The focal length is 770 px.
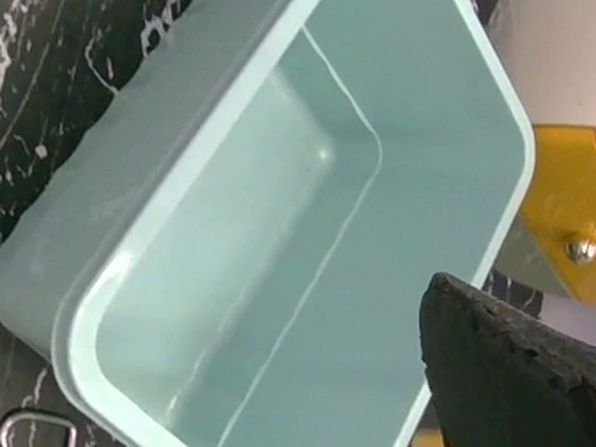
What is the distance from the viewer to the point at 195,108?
1.076 feet

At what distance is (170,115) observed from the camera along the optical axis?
0.340m

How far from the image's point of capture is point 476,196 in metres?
0.488

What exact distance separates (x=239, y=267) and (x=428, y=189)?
13.3 cm

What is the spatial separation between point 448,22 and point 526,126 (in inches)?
3.55

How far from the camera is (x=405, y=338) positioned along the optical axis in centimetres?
44.4

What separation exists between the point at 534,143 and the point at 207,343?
0.783ft

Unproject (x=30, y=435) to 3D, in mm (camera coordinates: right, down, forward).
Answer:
(-147, 117, 410)

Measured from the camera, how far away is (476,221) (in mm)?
476

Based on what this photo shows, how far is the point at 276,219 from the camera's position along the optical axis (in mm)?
531

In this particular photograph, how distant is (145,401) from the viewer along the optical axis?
1.510 ft

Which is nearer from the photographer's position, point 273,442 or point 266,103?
point 273,442

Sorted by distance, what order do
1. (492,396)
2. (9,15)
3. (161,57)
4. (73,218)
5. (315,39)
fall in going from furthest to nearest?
(315,39) > (161,57) > (9,15) > (73,218) > (492,396)

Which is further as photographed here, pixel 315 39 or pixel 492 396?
pixel 315 39

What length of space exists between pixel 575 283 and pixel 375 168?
202 millimetres

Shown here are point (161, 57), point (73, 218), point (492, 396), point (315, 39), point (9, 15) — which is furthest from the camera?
point (315, 39)

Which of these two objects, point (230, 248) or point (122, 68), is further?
point (230, 248)

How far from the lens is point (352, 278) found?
0.492 m

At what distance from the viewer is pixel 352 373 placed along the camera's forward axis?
1.463 ft

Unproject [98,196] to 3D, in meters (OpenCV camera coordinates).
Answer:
(-0.089, -0.012, 0.332)

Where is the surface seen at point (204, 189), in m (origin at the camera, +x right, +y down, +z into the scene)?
(-0.060, -0.021, 0.482)

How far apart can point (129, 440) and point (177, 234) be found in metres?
0.198

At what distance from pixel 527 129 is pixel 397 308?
13.6 cm
